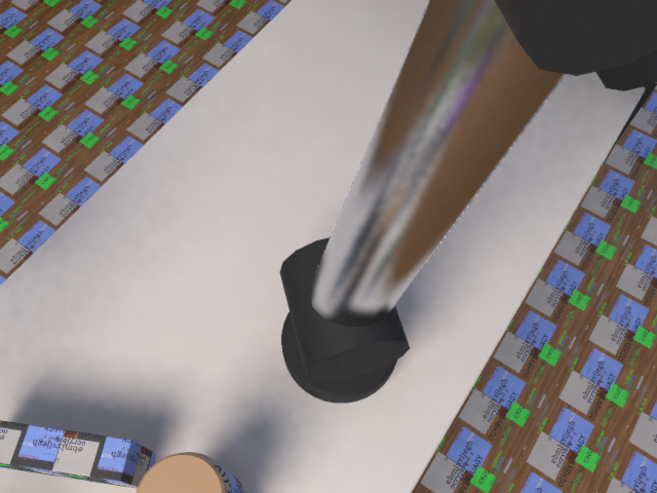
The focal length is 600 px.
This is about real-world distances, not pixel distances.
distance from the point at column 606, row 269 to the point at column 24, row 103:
170 centimeters
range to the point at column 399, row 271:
45 centimeters
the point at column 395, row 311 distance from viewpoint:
58 centimeters
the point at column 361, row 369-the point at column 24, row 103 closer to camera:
the point at column 361, row 369
